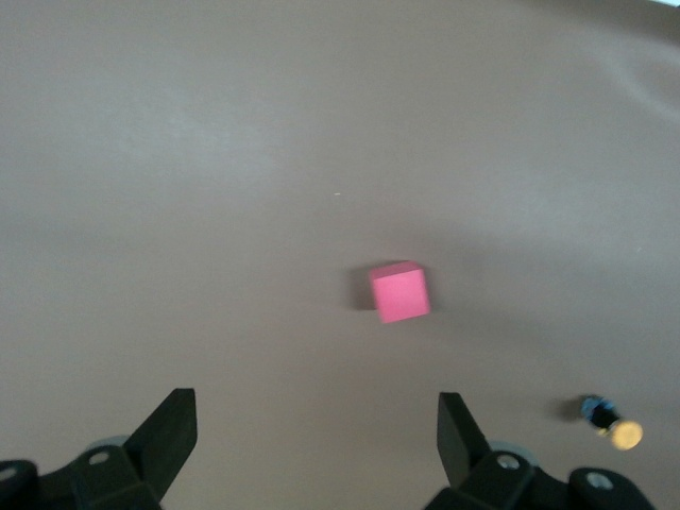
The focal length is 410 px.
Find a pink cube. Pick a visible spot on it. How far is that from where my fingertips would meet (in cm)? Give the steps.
Where the fingertips would meet: pixel (317, 415), depth ≈ 16.4 cm
Pink cube: pixel (400, 291), depth ≈ 51.7 cm
Ahead = object depth − fingertip depth = 51.7 − 16.4 = 35.3 cm
Right of the fingertips ≈ 8.1 cm
Down from the fingertips ≈ -2.2 cm
Straight-line distance = √(ahead² + right² + down²) = √(35.3² + 8.1² + (-2.2)²) = 36.3 cm
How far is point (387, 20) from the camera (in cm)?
51.9
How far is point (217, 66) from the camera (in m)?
0.521
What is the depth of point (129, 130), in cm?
52.9
